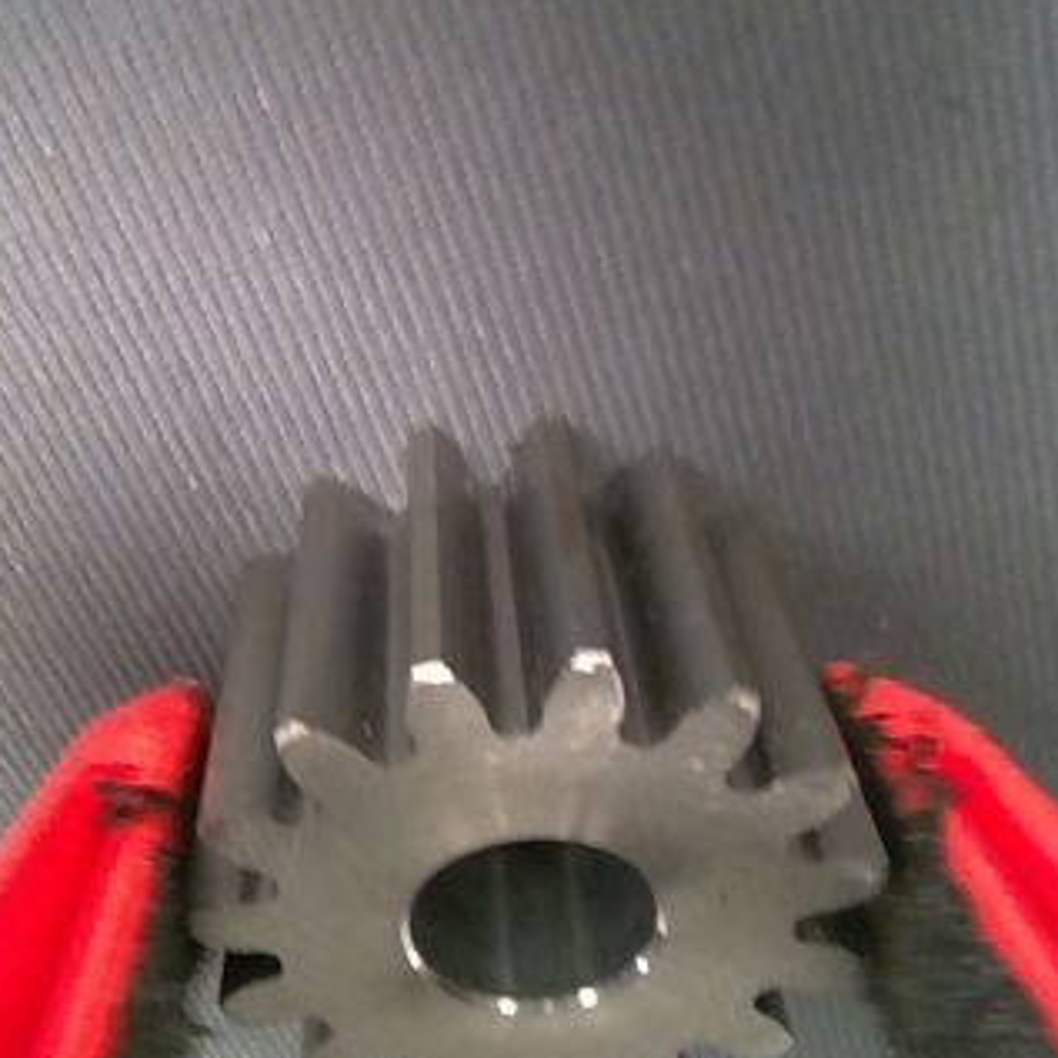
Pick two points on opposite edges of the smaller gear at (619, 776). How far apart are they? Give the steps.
True size ~ 3.7 cm
Opposite edges: (212, 754), (856, 789)
Size in pixels = sqrt((856 - 212)**2 + (789 - 754)**2) = 645 px
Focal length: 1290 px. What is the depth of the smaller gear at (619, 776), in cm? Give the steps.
Distance = focal length * true size / size in pixels = 1290 * 3.7 / 645 = 7.4 cm
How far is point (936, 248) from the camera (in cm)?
8.6
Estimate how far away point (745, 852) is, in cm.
7.4
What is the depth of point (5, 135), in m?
0.08
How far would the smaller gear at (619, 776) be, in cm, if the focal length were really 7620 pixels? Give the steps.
Distance = focal length * true size / size in pixels = 7620 * 3.7 / 645 = 43.7 cm
